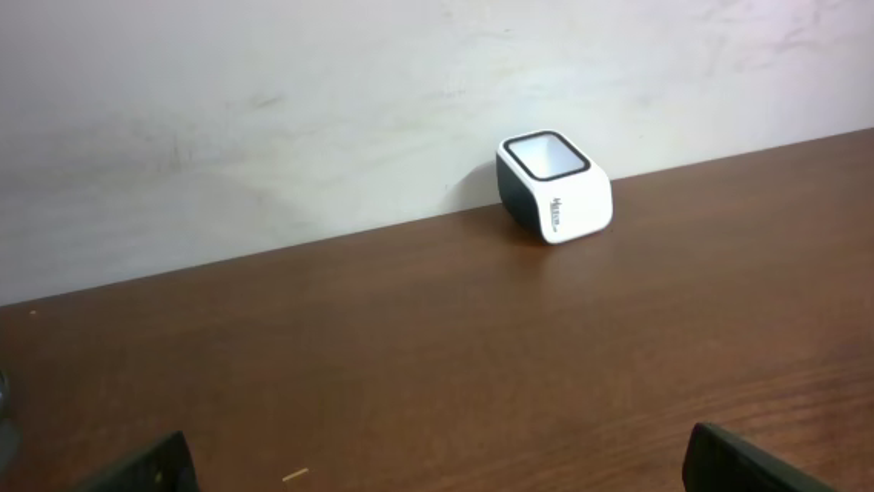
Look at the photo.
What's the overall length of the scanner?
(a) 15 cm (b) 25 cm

(a)

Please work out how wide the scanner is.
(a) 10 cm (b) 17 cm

(a)

